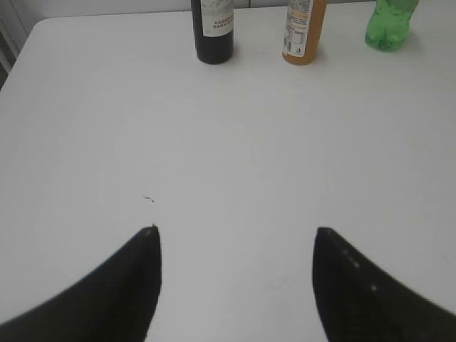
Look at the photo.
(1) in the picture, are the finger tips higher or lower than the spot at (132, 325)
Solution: In the picture, the finger tips appear higher than the spot at (132, 325).
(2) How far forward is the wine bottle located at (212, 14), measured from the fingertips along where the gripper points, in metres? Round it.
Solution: Still 0.42 m.
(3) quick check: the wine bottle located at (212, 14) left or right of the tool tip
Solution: It's left for the wine bottle located at (212, 14).
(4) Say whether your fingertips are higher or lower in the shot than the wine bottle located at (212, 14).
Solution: In the shot, the fingertips appear lower than the wine bottle located at (212, 14).
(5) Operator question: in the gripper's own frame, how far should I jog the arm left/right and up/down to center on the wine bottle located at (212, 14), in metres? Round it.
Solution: You'd move 0.03 m left and 0.09 m up.
